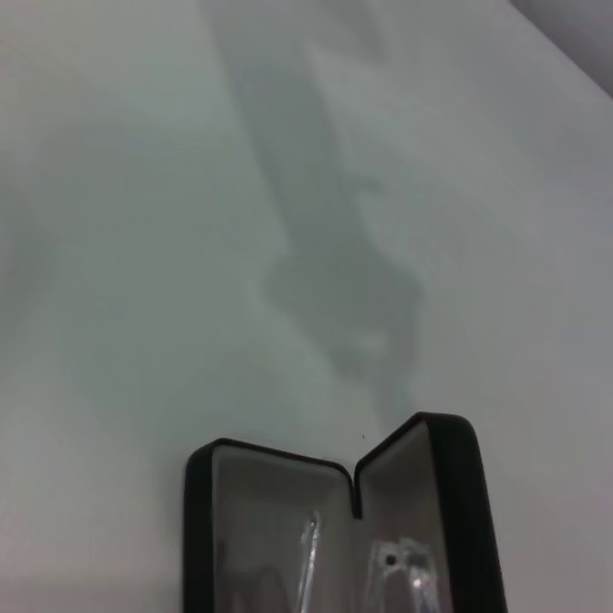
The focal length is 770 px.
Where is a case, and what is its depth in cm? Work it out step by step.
Location: (287, 537)
Edges: (184, 513), (489, 513)
Apparent size = 489 - 184 = 305 px
True size ≈ 9.6 cm
Distance = focal length × true size / apparent size = 770 × 9.6 / 305 = 24.2 cm
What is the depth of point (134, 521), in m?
0.251
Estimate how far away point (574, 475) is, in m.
0.404
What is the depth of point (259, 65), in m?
0.396
